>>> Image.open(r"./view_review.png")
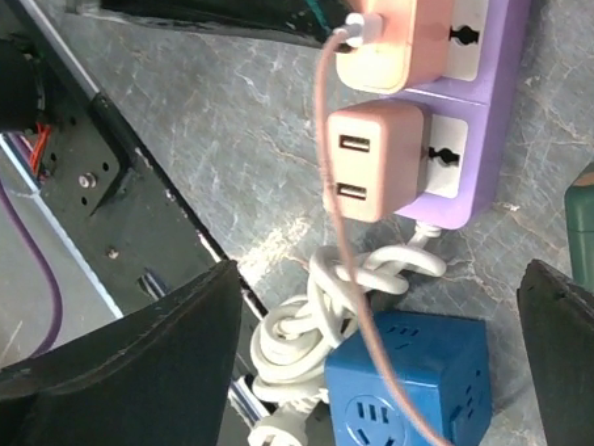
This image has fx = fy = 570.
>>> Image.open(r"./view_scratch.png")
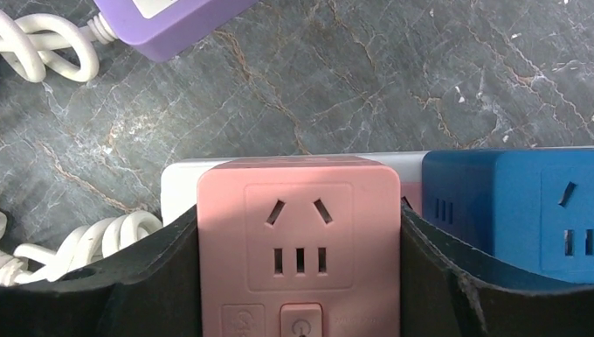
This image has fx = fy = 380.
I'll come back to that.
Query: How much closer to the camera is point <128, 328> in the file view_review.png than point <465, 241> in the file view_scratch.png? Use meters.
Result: 0.022
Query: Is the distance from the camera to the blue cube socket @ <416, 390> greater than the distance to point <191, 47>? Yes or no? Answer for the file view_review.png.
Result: no
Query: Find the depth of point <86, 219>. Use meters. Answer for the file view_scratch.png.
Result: 0.199
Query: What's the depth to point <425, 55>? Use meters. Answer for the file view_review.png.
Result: 0.193
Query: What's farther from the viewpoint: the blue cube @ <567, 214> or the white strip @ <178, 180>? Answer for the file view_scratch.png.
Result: white strip
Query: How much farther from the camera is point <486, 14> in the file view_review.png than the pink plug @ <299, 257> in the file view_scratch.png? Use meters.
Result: 0.093
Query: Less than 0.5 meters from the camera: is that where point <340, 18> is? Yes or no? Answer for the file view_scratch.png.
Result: yes
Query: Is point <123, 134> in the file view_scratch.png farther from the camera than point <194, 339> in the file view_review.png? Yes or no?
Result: yes
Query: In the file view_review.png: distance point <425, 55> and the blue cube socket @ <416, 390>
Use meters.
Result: 0.137
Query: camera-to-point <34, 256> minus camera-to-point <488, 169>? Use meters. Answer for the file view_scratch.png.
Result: 0.087
